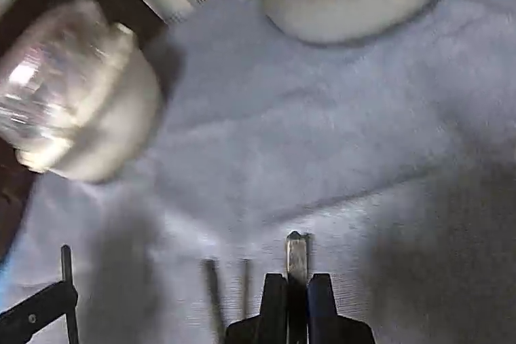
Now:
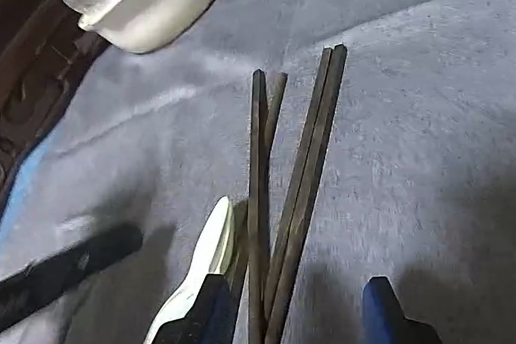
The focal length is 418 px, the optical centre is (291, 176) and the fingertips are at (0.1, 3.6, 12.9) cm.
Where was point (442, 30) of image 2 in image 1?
[409, 228]
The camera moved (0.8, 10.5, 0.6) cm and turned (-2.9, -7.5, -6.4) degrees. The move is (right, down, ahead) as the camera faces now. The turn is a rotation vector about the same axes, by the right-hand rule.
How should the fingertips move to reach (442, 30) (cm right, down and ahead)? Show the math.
Match in image 1: (409, 228)
Lens distortion: too large to triangulate
Estimated depth ≈ 20.8 cm
Right of the camera ≈ 8.2 cm
Down from the camera ≈ -8.0 cm
From the fingertips = (right, down, depth) - fingertips = (8.2, -8.0, 20.8) - (0.1, 3.6, 12.9) = (8.1, -11.6, 7.9) cm
Between the fingers? no
